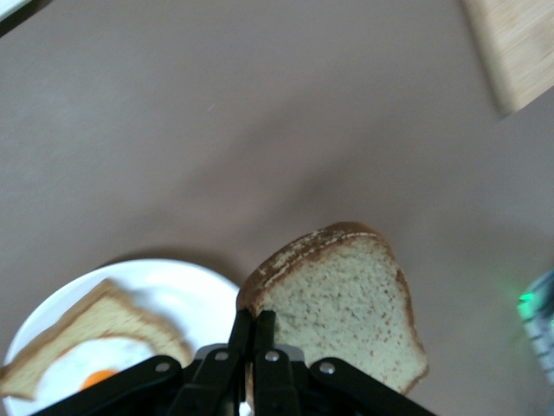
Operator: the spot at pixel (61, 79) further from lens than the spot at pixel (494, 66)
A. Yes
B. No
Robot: B.
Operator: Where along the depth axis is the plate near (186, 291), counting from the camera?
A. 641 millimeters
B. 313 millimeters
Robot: B.
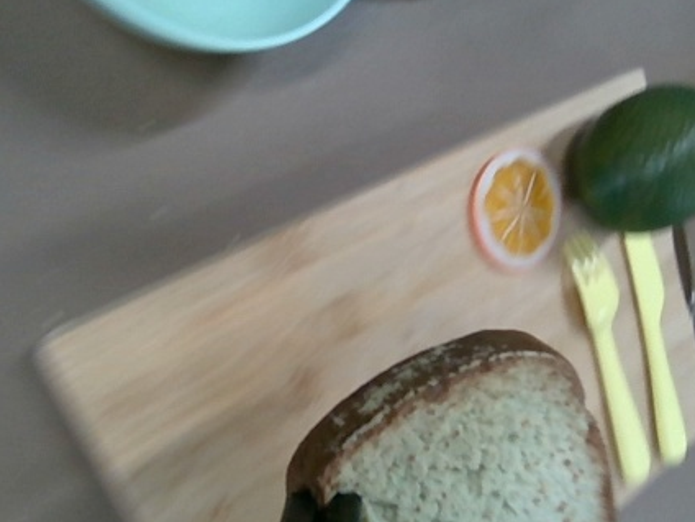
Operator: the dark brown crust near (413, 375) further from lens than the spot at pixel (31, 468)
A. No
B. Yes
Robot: A.
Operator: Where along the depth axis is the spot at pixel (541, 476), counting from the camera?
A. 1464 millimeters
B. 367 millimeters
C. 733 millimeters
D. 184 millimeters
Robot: D.
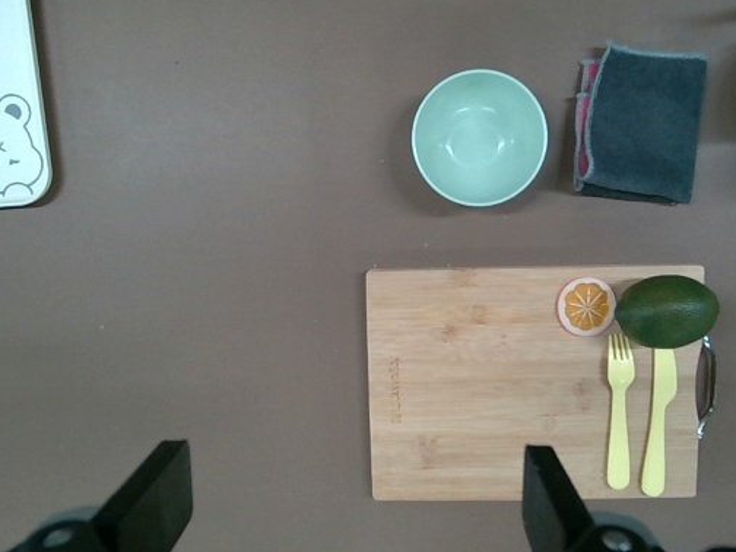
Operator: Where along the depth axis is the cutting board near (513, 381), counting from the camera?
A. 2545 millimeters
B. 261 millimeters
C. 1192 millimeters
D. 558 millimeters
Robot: D.
